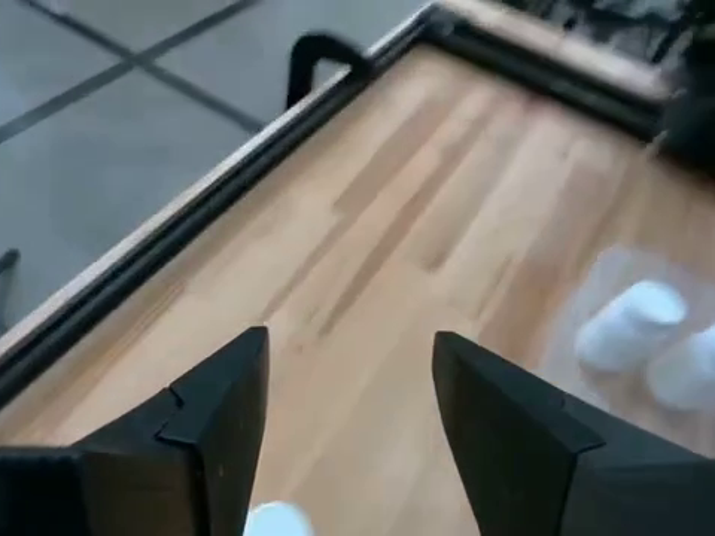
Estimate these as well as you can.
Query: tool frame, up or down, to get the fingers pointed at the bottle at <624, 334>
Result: down
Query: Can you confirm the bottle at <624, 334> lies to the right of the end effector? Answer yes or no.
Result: yes
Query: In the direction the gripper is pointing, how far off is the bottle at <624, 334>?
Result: about 22.2 centimetres
